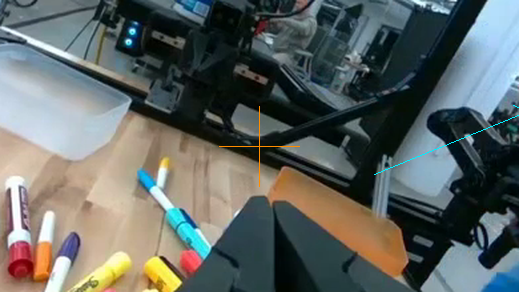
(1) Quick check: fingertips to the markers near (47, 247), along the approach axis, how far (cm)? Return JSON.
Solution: {"value_cm": 21.8}
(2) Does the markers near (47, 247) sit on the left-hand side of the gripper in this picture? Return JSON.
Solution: {"value": true}
